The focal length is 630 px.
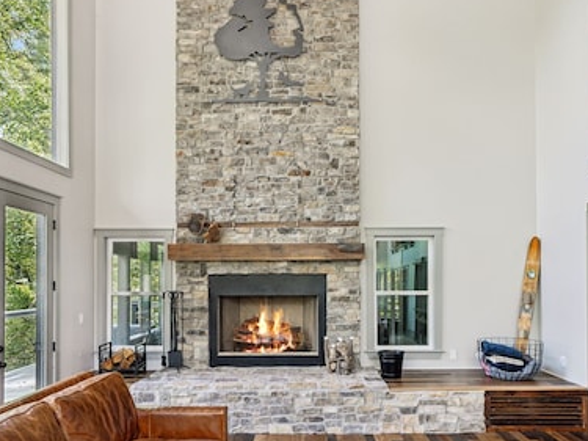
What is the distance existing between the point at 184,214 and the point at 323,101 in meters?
2.01

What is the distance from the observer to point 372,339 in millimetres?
7123

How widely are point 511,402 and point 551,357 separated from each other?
99cm

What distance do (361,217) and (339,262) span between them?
22.6 inches

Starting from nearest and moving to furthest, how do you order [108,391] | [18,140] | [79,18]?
1. [108,391]
2. [18,140]
3. [79,18]

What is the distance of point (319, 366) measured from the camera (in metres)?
6.96

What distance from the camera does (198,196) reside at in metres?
7.05

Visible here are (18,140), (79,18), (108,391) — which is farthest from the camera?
(79,18)

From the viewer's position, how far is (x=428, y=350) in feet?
23.2

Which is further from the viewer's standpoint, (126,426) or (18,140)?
(18,140)

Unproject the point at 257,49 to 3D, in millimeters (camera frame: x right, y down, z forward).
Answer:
(-408, -1934, 7052)

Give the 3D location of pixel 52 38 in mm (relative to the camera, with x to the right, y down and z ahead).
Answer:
(-2439, -1840, 6342)

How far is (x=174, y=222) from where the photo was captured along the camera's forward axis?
7184mm

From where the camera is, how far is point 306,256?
682 cm

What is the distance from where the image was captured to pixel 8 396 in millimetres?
5187

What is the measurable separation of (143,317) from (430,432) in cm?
336

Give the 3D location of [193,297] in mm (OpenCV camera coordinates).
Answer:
(-1111, 846, 7068)

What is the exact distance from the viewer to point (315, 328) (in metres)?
7.13

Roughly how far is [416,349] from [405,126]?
2509 millimetres

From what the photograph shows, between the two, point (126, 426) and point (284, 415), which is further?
point (284, 415)

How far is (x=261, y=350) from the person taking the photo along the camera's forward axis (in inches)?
280

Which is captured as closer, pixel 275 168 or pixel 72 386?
pixel 72 386

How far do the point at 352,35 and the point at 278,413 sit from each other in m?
4.14
